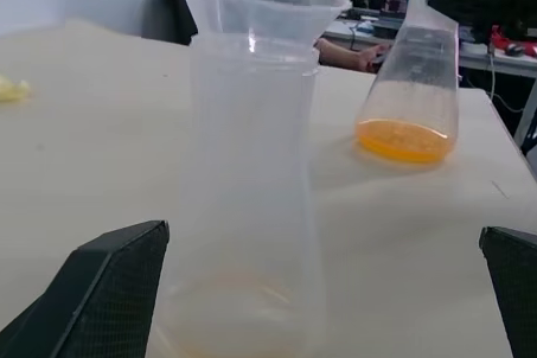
After the wrist spins the camera 180 degrees about its viewing axis, where does the orange liquid appear, right or left?
Answer: left
Compared with the right side of the image, does the left side show less or more of the orange liquid?
Answer: less
